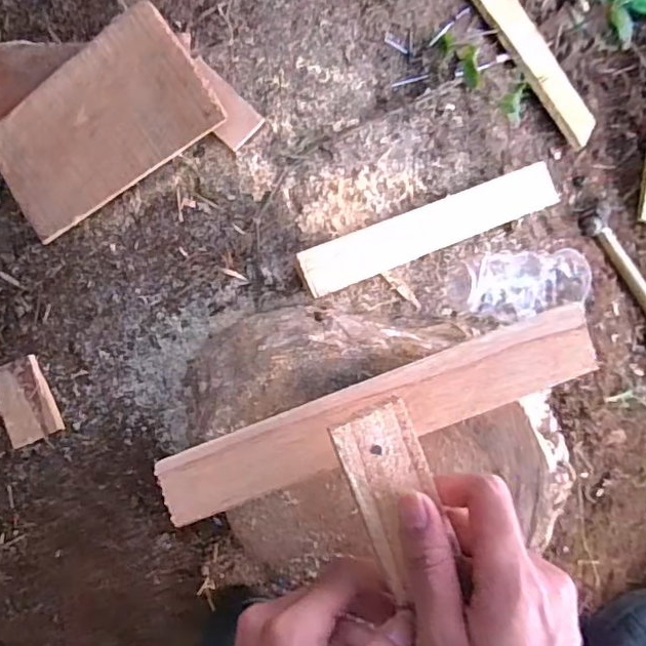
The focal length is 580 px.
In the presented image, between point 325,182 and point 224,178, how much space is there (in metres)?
0.083

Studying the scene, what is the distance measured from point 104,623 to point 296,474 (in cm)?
29.1

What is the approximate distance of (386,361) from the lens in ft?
1.082

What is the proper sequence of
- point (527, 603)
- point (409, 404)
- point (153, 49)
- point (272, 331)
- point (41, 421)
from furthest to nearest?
point (41, 421)
point (153, 49)
point (272, 331)
point (409, 404)
point (527, 603)

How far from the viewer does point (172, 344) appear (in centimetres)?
46.7

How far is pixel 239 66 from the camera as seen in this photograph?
1.520 ft

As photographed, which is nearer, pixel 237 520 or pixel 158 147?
pixel 237 520

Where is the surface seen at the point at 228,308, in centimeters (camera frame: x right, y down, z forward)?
(-8.0, -1.3, 46.8)

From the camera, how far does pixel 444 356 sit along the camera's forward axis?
1.066ft

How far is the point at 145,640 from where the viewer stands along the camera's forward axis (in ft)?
1.554

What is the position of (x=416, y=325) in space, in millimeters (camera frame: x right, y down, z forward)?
(66, 1, 436)

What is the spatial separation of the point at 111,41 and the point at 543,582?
0.444 metres

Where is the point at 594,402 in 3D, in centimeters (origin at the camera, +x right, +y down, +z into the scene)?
(23.6, 6.9, 55.1)

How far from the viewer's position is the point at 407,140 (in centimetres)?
50.1

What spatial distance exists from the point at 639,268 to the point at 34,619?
68.3 cm

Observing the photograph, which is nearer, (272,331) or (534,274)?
(272,331)

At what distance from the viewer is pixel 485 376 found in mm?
326

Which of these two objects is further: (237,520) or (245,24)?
(245,24)

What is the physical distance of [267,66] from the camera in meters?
0.466

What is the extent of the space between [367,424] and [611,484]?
411 millimetres

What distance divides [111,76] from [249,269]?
18.6cm

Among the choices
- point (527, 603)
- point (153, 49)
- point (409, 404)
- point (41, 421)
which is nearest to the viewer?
point (527, 603)

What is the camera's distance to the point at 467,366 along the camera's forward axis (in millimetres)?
325
